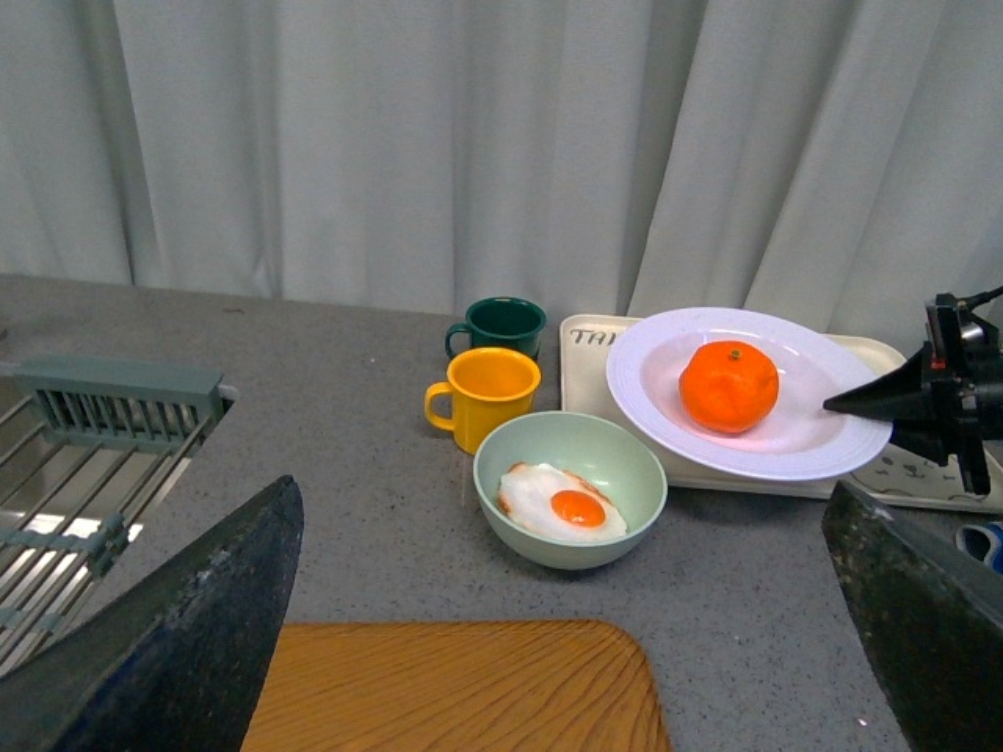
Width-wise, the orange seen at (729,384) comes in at 2.8 inches.
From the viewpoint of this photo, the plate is 17.9 inches away.
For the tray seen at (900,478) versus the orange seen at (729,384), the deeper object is the tray.
